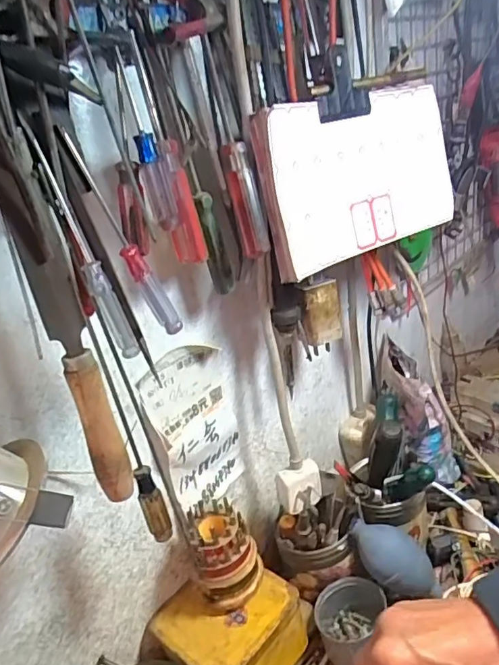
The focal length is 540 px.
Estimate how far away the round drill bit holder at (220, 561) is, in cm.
45.8
